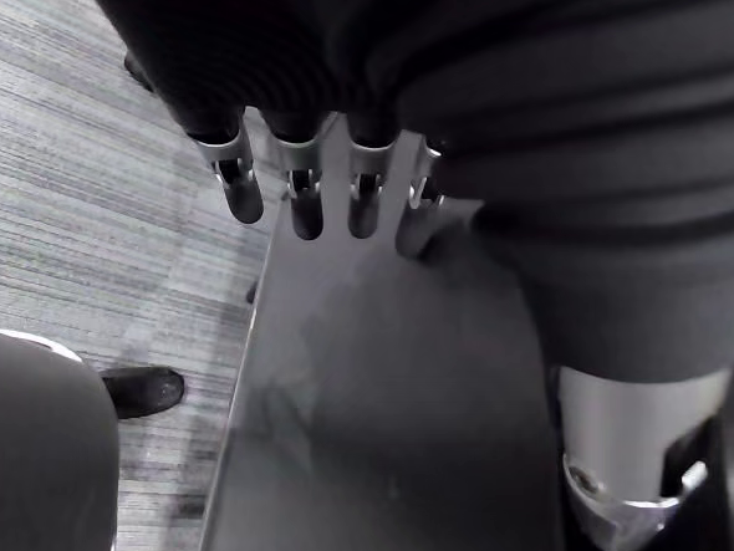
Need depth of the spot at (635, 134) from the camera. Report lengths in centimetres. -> approximately 4.1 cm
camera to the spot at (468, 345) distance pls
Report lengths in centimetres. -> approximately 12.6 cm
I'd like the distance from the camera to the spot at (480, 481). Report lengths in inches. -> approximately 4.2 in
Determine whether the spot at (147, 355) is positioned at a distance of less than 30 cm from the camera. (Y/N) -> N
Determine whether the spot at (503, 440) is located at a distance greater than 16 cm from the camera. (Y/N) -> N
